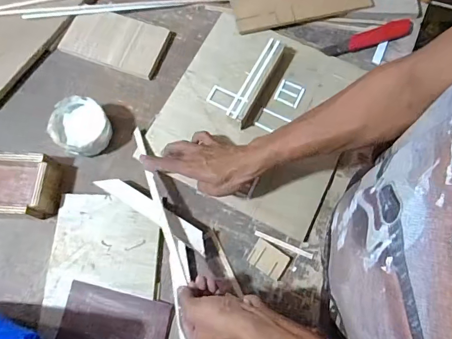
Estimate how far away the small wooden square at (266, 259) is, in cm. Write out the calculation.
Edge pixels: (252, 248), (286, 270)
Real span ≈ 6.2 cm
Apparent span = √((286 - 252)² + (270 - 248)²) = 40 px
Focal length ≈ 390 px
Distance from the camera = focal length × real span / apparent span = 390 × 6.2 / 40 = 60.5 cm
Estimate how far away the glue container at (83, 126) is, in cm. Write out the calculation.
Edge pixels: (46, 129), (112, 129)
Real span ≈ 11.0 cm
Apparent span = 112 - 46 = 66 px
Distance from the camera = focal length × real span / apparent span = 390 × 11.0 / 66 = 65.0 cm
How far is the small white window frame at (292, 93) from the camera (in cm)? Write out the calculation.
Edge pixels: (277, 88), (301, 98)
Real span ≈ 4.7 cm
Apparent span = √((301 - 277)² + (98 - 88)²) = 26 px
Distance from the camera = focal length × real span / apparent span = 390 × 4.7 / 26 = 70.5 cm
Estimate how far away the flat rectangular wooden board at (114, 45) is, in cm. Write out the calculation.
Edge pixels: (69, 25), (162, 56)
Real span ≈ 18.3 cm
Apparent span = √((162 - 69)² + (56 - 25)²) = 98 px
Distance from the camera = focal length × real span / apparent span = 390 × 18.3 / 98 = 72.8 cm
